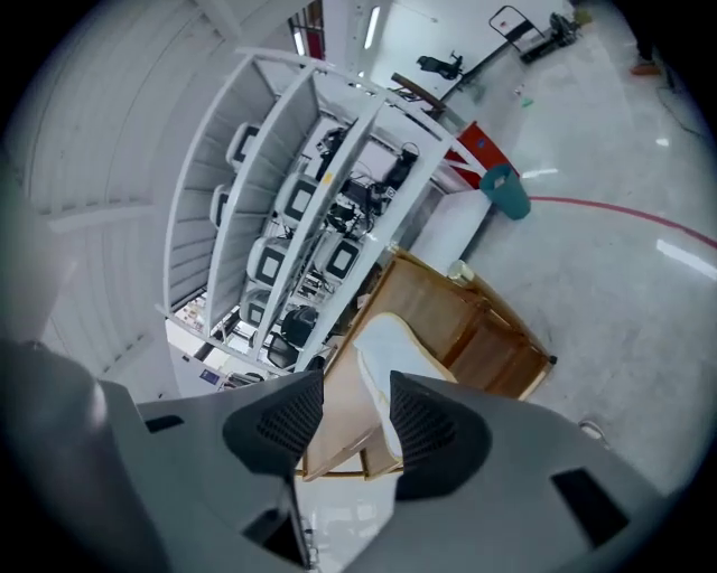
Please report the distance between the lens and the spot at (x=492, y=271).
about 0.830 m
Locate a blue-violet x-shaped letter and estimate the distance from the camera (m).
not in frame
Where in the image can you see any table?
(x=431, y=297)
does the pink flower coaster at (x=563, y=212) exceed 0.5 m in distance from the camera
not in view
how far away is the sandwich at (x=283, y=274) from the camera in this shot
sandwich not found
